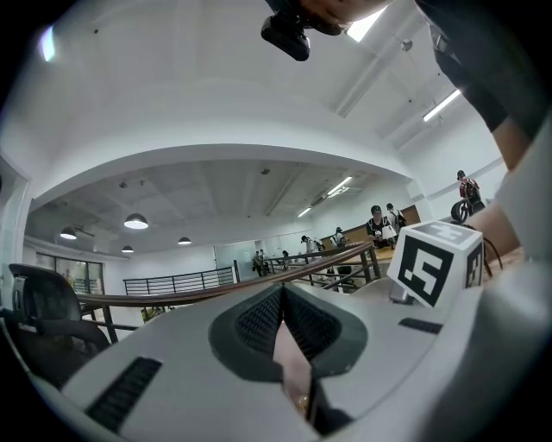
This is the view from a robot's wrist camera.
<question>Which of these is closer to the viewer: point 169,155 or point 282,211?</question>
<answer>point 169,155</answer>
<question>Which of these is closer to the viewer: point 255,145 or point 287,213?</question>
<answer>point 255,145</answer>
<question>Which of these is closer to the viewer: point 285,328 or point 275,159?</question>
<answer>point 285,328</answer>
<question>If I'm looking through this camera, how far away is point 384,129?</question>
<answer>2.44 m</answer>
